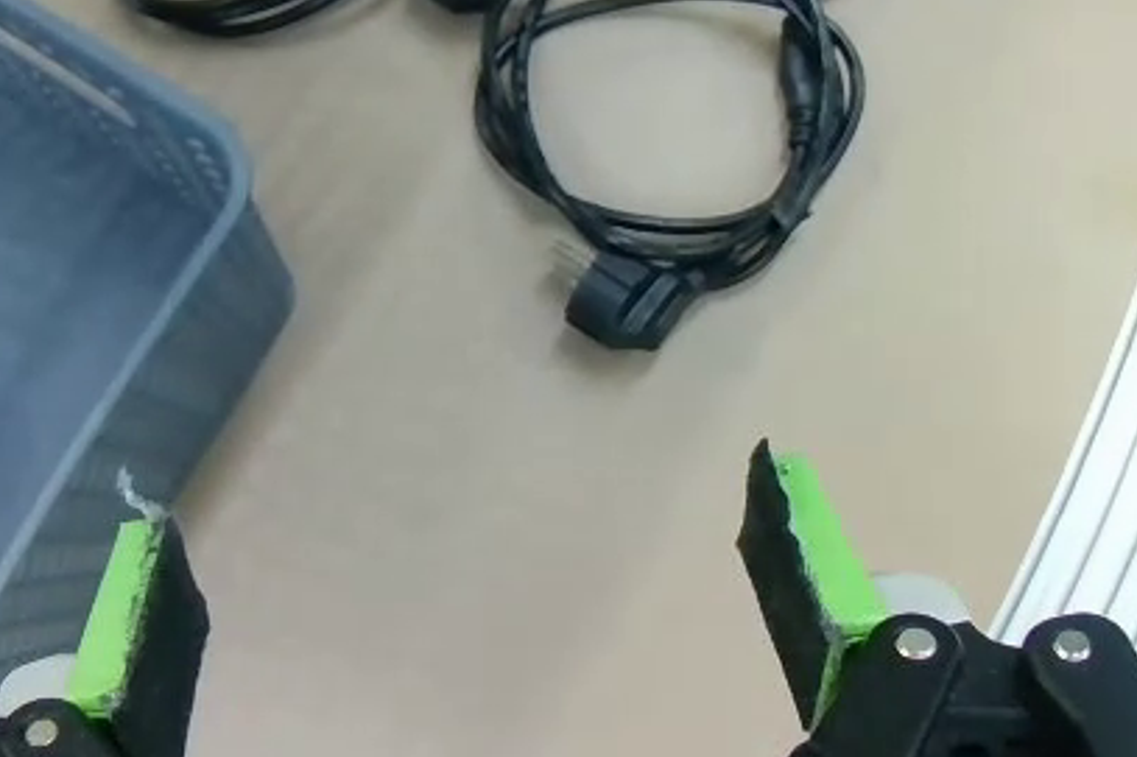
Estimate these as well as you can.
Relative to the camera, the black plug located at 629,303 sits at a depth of 36 centimetres.
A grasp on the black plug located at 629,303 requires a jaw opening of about 4 centimetres.
